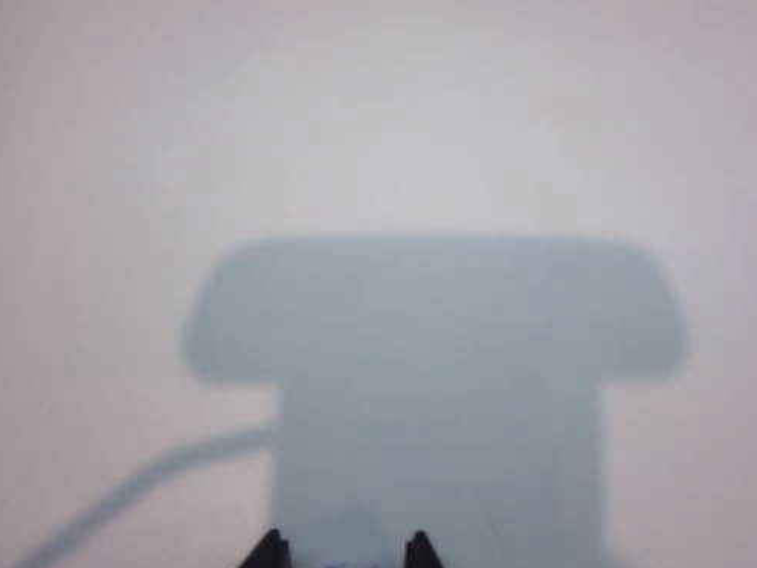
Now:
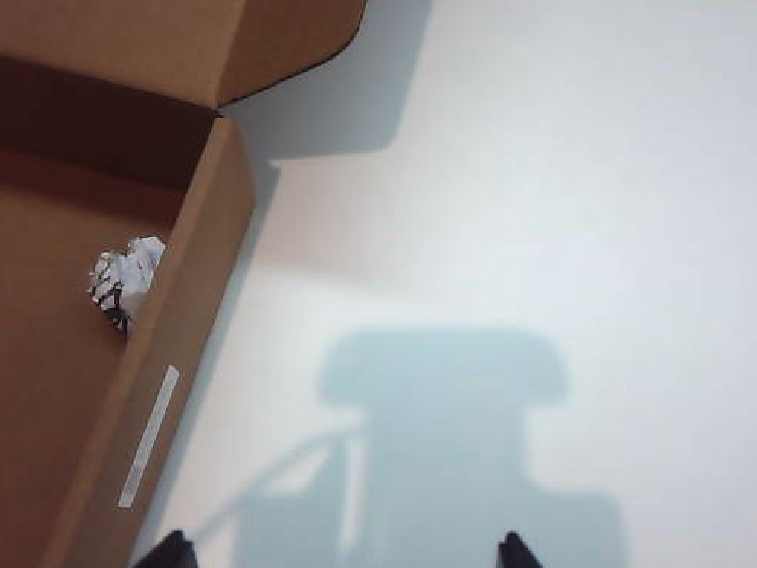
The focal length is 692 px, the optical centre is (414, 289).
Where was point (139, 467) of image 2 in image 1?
out of view
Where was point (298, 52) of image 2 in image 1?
out of view
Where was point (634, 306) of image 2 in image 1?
out of view
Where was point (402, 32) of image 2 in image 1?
out of view
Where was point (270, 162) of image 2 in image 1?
out of view
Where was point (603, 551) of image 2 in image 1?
[658, 291]
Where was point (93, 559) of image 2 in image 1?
out of view
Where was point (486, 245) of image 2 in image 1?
out of view
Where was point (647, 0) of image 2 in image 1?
out of view
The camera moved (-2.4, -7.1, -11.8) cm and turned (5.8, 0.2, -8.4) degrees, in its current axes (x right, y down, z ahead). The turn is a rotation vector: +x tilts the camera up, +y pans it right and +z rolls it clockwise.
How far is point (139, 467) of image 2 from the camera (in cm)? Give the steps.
Same point in image 1: out of view, so can't triangulate
Estimated depth ~ 21.1 cm
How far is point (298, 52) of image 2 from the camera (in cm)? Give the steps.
Same point in image 1: out of view, so can't triangulate
Estimated depth ~ 19.8 cm
